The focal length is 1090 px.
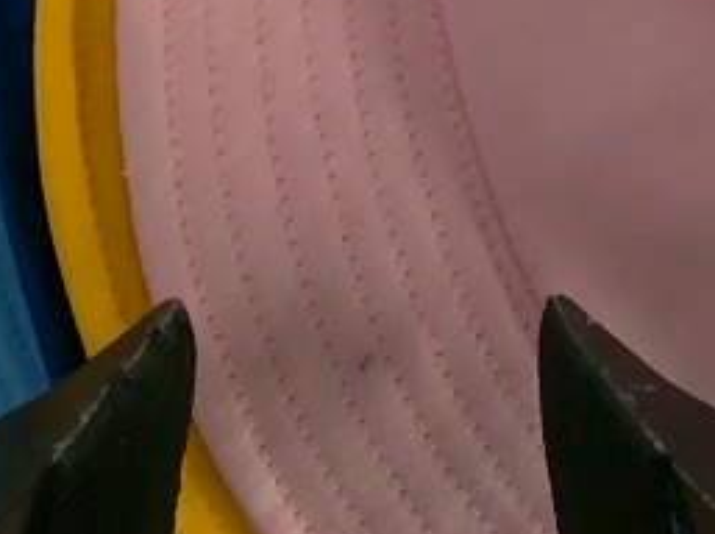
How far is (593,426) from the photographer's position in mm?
114

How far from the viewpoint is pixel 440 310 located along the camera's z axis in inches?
6.75

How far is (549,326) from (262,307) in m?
0.048

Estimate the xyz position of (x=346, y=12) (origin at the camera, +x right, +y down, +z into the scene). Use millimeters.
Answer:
(-2, -43, 180)

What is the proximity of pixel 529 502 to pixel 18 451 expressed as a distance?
98mm

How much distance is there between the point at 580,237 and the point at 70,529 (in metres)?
0.102

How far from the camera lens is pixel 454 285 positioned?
0.172 metres

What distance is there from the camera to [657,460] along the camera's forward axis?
0.090 metres

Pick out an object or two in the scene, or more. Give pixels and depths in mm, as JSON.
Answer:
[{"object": "pink brim", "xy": [310, 151], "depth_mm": 172}]

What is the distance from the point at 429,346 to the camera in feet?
0.561

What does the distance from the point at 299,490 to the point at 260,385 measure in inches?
0.67

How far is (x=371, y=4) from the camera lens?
181mm

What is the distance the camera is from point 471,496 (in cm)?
17.1

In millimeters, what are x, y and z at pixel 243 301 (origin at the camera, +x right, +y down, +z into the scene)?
(-17, 5, 167)

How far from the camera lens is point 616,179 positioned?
0.556 feet
